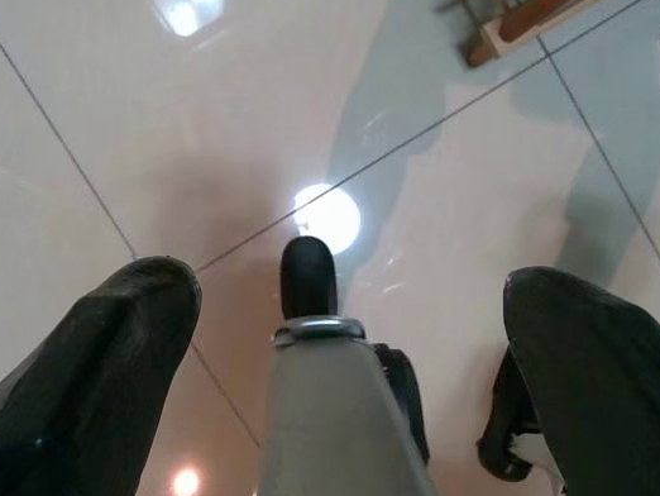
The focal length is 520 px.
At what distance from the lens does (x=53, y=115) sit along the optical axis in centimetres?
61.6

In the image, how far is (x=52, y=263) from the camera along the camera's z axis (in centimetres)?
63.3

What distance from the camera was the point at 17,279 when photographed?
0.632 m

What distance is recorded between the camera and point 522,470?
0.679m

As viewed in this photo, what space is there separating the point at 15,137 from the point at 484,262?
617 mm

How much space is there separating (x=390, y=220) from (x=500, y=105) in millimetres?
203

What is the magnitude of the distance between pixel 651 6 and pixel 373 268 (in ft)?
1.583

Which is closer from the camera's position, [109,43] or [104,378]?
[104,378]

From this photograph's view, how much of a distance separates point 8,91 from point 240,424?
52.1 centimetres

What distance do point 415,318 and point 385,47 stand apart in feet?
1.139

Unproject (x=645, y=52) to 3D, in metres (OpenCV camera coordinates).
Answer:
(0.402, -0.249, 0.662)

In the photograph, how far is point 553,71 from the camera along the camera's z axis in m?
0.657

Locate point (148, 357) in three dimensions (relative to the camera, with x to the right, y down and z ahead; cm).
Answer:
(-2.8, 1.7, 7.8)

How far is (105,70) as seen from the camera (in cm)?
61.4

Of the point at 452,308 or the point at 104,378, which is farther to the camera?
the point at 452,308

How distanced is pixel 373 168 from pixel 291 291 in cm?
19.0

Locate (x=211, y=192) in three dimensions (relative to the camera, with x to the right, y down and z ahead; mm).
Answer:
(-150, -68, 640)

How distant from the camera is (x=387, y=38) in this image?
0.637m

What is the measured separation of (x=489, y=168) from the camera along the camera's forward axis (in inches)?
26.27

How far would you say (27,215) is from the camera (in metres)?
0.625
